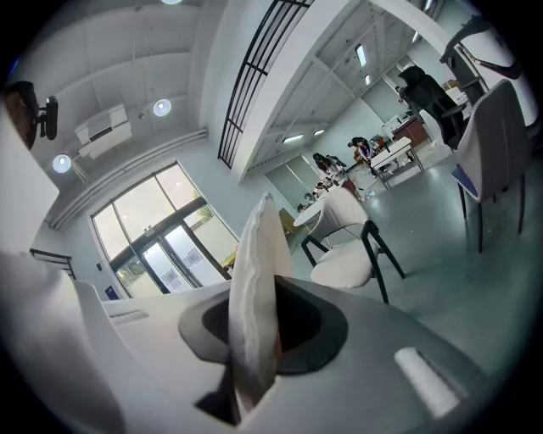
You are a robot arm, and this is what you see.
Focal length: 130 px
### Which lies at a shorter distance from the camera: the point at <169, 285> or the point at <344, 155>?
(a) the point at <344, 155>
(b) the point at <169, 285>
(b) the point at <169, 285>

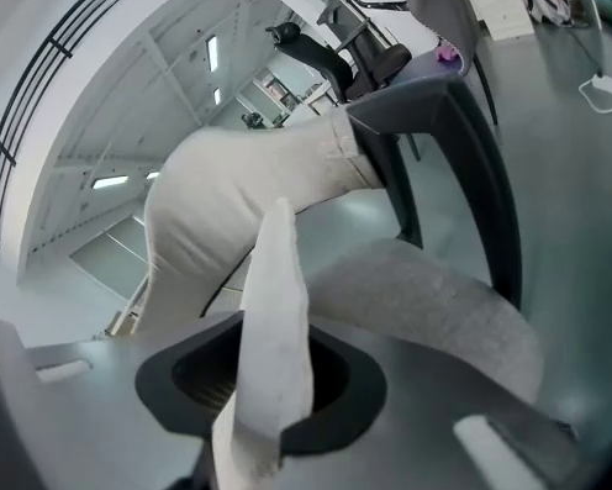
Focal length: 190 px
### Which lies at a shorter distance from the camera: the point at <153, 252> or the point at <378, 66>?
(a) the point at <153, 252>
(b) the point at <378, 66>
(a) the point at <153, 252>

